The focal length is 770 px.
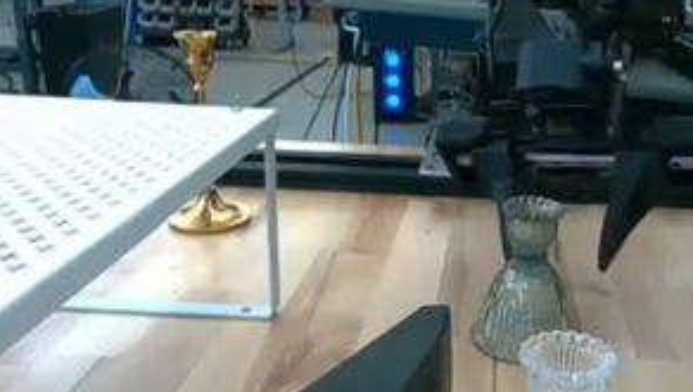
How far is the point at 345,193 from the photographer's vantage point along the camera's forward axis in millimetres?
796

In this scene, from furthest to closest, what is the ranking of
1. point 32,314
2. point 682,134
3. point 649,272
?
point 649,272, point 682,134, point 32,314

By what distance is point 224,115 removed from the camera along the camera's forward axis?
1.620 feet

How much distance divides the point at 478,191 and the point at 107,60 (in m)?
3.48

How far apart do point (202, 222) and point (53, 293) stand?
42.6 centimetres

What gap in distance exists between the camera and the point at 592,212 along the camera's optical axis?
74.2cm

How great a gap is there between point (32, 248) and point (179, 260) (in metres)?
0.35

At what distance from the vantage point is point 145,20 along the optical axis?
4.18 m

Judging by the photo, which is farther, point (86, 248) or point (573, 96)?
point (573, 96)

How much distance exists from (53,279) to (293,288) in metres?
0.33

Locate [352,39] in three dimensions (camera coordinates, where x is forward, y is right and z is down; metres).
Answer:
(1.269, 0.015, -0.252)

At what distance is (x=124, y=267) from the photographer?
630 millimetres

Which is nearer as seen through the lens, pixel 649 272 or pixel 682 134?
pixel 682 134

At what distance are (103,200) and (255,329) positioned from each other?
214 mm

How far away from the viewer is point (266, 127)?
0.49 meters

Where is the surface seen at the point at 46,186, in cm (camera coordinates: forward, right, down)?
(36.2, -12.4, -0.4)

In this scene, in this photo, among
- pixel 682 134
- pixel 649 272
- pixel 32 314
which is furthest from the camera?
pixel 649 272

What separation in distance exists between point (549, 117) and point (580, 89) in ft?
0.09

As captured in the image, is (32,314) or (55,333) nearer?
(32,314)

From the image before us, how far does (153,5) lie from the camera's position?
13.657 feet

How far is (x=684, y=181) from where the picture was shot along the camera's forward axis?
474 millimetres

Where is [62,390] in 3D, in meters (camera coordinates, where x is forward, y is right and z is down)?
(0.477, -0.155, 0.110)

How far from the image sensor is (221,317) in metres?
0.55
